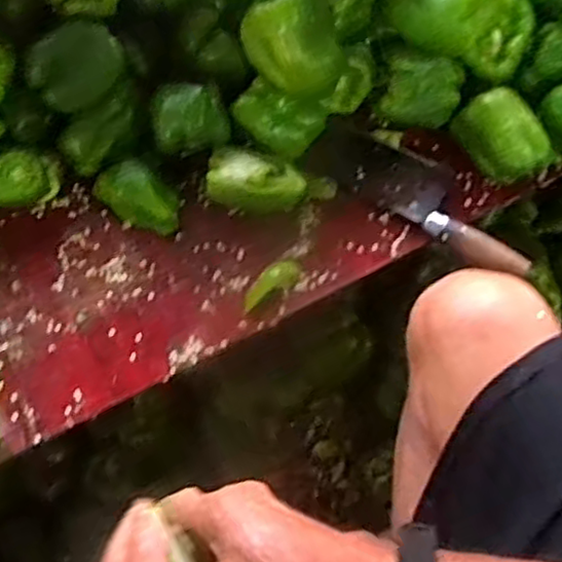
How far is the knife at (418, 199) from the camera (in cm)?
61.9
